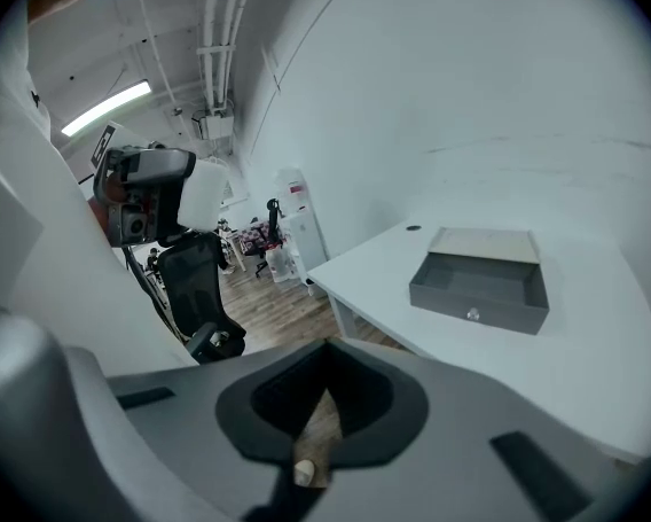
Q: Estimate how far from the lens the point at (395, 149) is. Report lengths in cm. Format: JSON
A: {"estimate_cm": 65.9}
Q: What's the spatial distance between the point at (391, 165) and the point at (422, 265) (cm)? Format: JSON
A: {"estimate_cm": 62.2}
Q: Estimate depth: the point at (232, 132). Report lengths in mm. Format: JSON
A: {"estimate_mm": 2698}
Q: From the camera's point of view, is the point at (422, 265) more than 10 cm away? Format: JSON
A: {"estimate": true}
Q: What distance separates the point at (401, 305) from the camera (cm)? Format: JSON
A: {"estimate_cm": 32.0}
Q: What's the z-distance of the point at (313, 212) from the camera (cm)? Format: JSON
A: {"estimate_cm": 163.2}
